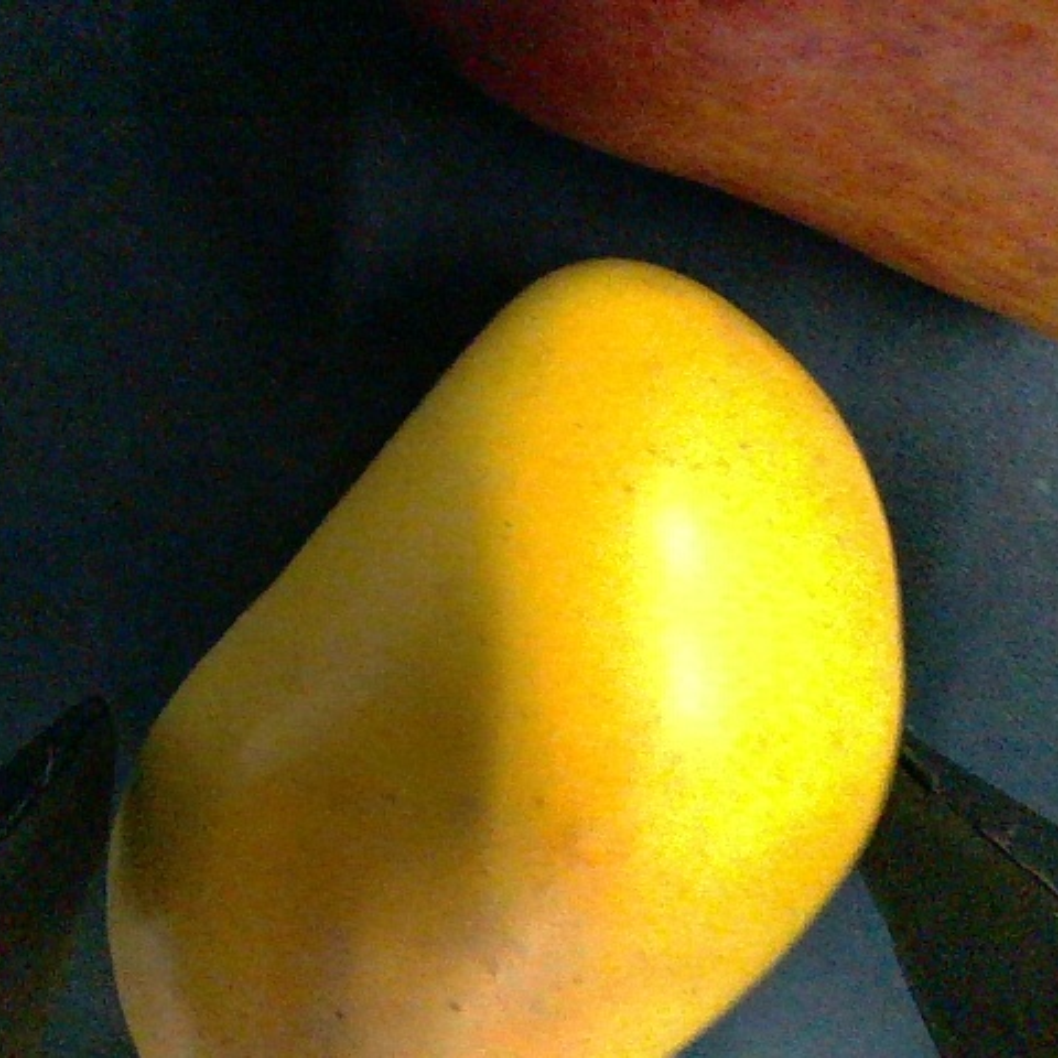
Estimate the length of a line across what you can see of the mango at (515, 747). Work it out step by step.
True span ≈ 5.8 cm
Edges: (295, 559), (771, 966)
Span in the image = sqrt((771 - 295)^2 + (966 - 559)^2) = 626 px
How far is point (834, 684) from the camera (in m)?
0.07
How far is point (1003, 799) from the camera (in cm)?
8.0
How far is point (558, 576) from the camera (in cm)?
7.0
